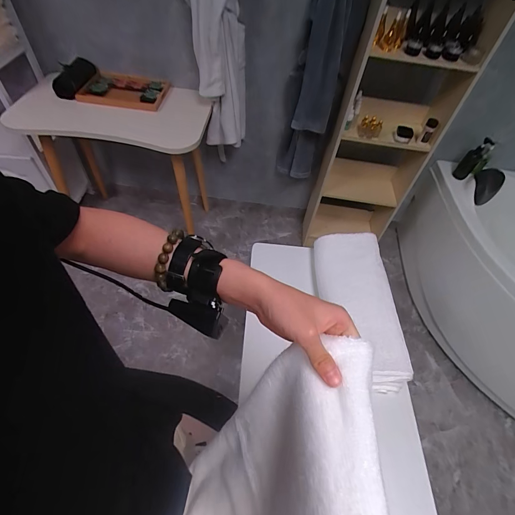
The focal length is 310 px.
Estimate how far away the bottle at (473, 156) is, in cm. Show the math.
Endpoints: (494, 141), (456, 179)
Physical span ≈ 25.9 cm
Apparent span = √((494 - 456)² + (179 - 141)²) = 54 px
Depth = focal length × physical span / apparent span = 310 × 25.9 / 54 = 148.7 cm
